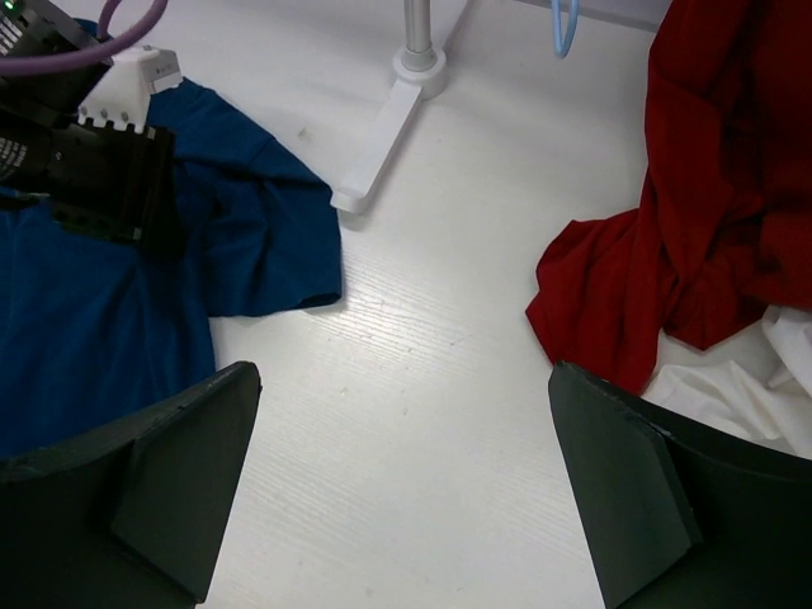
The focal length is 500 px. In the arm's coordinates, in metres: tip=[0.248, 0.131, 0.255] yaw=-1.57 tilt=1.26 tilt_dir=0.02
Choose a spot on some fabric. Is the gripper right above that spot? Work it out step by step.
Fabric: at (714, 248)
Spot straight below the gripper: (434, 459)
Error right in the picture ≈ 0.237 m
Error up in the picture ≈ 0.161 m
Picture right, in the arm's axes = (cos(yaw), sin(yaw)) = (cos(-1.57), sin(-1.57)) = (0.001, -1.000)
Picture up, in the arm's axes = (-sin(yaw), cos(yaw)) = (1.000, 0.001)
Move = error right × picture right + error up × picture up = 0.237 × (0.001, -1.000) + 0.161 × (1.000, 0.001) = (0.161, -0.237) m
Goal = tip + move = (0.248, 0.131) + (0.161, -0.237) = (0.409, -0.106) m
Distance to move = √(0.161² + (-0.237)²) = 0.287 m
Lined up (within 0.02 m)? 0.287 ≥ 0.02, so no
